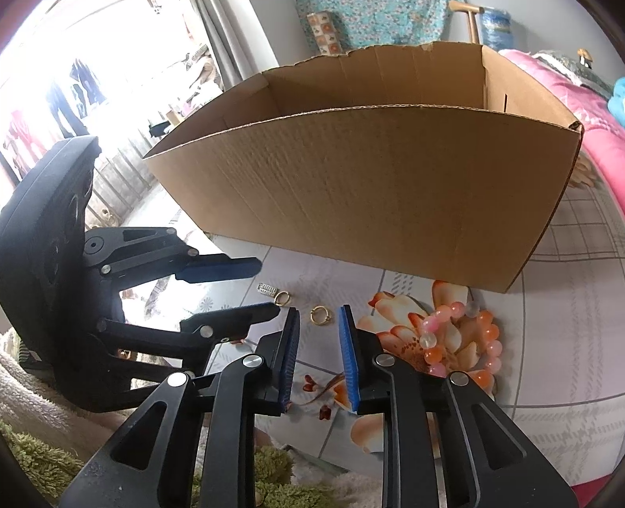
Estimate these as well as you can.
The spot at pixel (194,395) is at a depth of 64 millimeters.
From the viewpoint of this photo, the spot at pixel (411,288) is 141 millimeters away.
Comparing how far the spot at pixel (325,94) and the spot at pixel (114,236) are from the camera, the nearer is the spot at pixel (114,236).
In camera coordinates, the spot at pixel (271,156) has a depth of 107 millimeters.
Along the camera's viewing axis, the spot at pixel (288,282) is 177 millimeters out.
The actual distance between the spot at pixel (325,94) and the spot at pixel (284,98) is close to 66 millimeters.
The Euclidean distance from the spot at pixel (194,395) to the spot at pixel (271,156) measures 104 millimeters.
